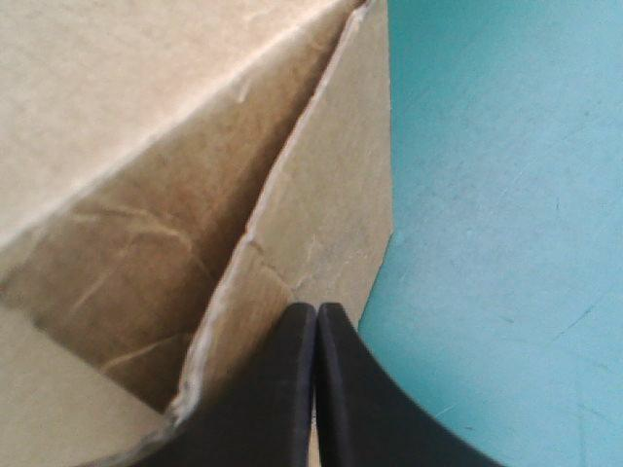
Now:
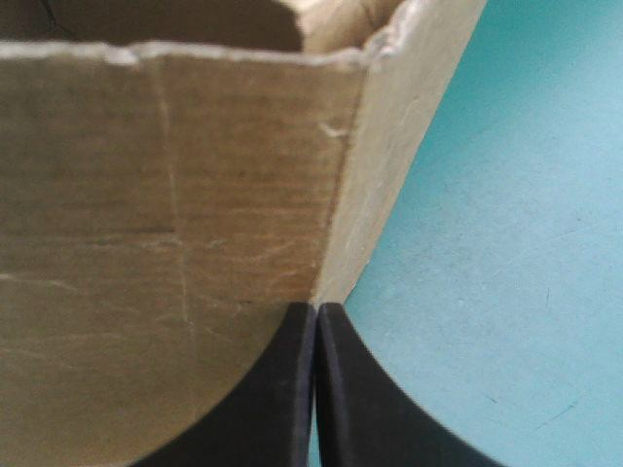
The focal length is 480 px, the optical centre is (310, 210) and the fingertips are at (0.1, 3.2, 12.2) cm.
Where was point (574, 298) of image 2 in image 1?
[586, 201]
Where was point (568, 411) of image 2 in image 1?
[584, 316]
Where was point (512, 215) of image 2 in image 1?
[514, 127]
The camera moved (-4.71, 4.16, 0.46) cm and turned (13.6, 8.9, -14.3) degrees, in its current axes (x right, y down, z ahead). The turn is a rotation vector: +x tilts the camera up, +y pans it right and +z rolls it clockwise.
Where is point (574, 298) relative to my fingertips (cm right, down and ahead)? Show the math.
Same point in image 1: (586, 201)
Lens distortion: small
Without the rotation = (586, 201) rotated by (-13.6, -8.9, 14.3) degrees = (483, 370)
Disparity in x = 483 − 574 = -91 px
Pixels from centre = 483 − 310 = 173 px
Depth = (focal length × move right − pixels from centre × move ahead) ÷ disparity = (480 × (-4.71) − 173 × 0.46) ÷ (-91) = (-2260.8 − 79.58) ÷ (-91) = -2340.38 ÷ (-91) = 25.7 cm
Right of the camera ≈ 14.0 cm
Down from the camera ≈ 4.6 cm
From the fingertips = (right, down, depth) − fingertips = (14.0, 4.6, 25.7) − (0.1, 3.2, 12.2) = (13.9, 1.4, 13.5) cm
Would the fingertips close on that exact spot? no
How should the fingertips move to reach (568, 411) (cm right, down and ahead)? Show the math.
Same point in image 1: (584, 316)
Lens distortion: small
Without the rotation = (584, 316) rotated by (-13.6, -8.9, 14.3) degrees = (465, 491)
Disparity in x = 465 − 568 = -103 px
Pixels from centre = 465 − 310 = 155 px
Depth = (focal length × move right − pixels from centre × move ahead) ÷ disparity = (480 × (-4.71) − 155 × 0.46) ÷ (-103) = (-2260.8 − 71.3) ÷ (-103) = -2332.1 ÷ (-103) = 22.6 cm
Right of the camera ≈ 12.0 cm
Down from the camera ≈ 9.3 cm
From the fingertips = (right, down, depth) − fingertips = (12.0, 9.3, 22.6) − (0.1, 3.2, 12.2) = (11.9, 6.1, 10.4) cm
Would the fingertips close on that exact spot? no
